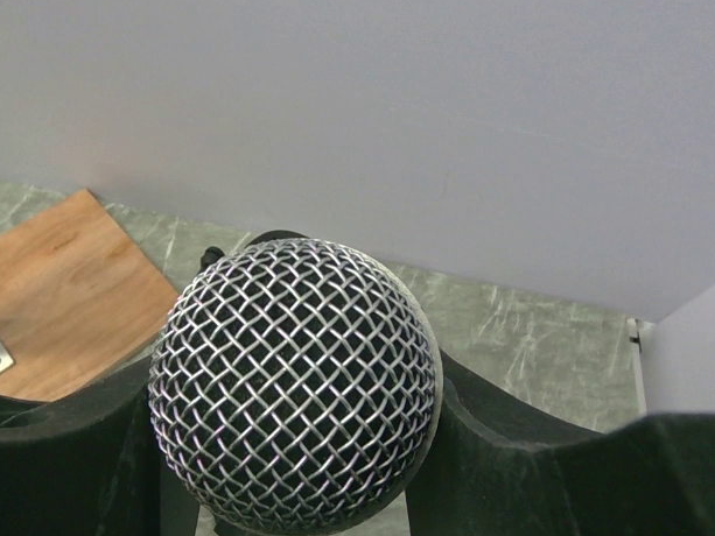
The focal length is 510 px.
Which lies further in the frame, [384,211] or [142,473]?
[384,211]

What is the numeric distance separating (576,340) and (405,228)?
24.4cm

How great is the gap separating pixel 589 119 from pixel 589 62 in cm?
5.5

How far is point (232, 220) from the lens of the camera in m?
0.616

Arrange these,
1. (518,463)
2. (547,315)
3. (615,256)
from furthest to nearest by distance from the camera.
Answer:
1. (547,315)
2. (615,256)
3. (518,463)

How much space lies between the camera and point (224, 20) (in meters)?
0.393

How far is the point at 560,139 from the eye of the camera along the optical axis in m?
0.441

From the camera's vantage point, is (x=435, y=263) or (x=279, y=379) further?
(x=435, y=263)

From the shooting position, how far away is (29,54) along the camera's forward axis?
45.0 centimetres

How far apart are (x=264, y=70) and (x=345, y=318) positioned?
39.7cm

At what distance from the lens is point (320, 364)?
79 mm

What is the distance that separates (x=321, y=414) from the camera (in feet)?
0.254

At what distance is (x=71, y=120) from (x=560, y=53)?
474 mm

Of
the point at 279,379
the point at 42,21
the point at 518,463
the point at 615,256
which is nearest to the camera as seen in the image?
the point at 518,463

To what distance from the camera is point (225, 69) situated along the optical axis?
43.4 centimetres

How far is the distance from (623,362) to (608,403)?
5.9 cm

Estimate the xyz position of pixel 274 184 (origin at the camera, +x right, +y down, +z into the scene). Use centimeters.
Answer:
(-9.2, -9.2, 55.4)

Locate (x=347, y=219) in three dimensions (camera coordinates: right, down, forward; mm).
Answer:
(-13, -56, 583)

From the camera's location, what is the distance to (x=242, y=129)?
49.2cm

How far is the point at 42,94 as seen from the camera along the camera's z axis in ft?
1.610

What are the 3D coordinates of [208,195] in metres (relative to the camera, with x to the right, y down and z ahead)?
(-0.176, -0.086, 0.584)

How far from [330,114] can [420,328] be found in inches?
15.68

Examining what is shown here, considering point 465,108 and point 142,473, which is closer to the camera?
point 142,473
